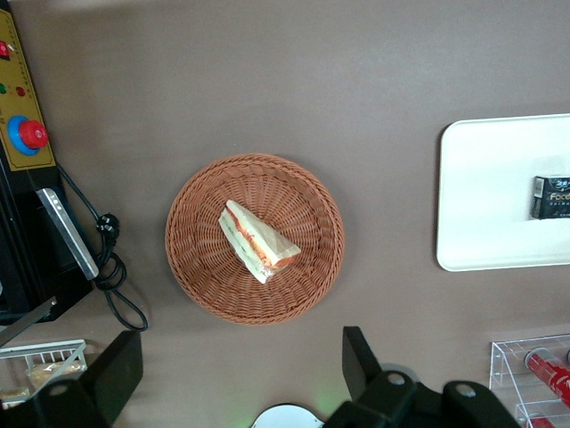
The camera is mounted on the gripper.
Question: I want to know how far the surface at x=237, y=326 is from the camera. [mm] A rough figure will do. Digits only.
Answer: 661

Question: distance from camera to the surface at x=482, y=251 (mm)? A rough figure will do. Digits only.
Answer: 623

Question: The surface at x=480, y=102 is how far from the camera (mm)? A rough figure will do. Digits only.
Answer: 563

